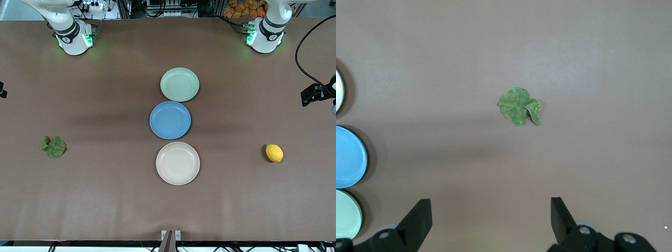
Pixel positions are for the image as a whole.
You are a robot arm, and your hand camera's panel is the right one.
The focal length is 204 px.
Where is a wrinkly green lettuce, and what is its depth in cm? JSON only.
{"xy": [520, 106], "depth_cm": 58.1}
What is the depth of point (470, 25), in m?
0.551
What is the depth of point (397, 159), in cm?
63.5
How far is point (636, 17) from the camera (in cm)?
52.8
